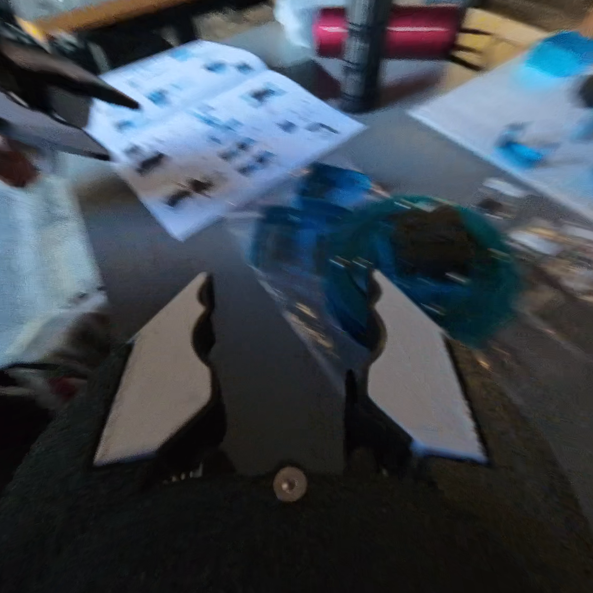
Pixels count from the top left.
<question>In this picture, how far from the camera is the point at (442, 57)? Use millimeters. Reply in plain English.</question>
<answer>I'd say 466 millimeters.</answer>
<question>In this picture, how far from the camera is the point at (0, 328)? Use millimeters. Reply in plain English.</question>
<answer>About 1135 millimeters from the camera.</answer>
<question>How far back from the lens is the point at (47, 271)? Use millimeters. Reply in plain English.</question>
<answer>Estimated at 1263 millimeters.</answer>
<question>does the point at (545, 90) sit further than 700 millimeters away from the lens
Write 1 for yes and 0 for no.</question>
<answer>0</answer>
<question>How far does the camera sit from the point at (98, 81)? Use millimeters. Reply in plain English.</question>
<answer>257 millimeters, roughly.</answer>
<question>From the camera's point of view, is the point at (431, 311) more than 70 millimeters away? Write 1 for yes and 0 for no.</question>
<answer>1</answer>
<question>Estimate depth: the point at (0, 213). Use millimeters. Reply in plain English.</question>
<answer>Roughly 1475 millimeters.</answer>
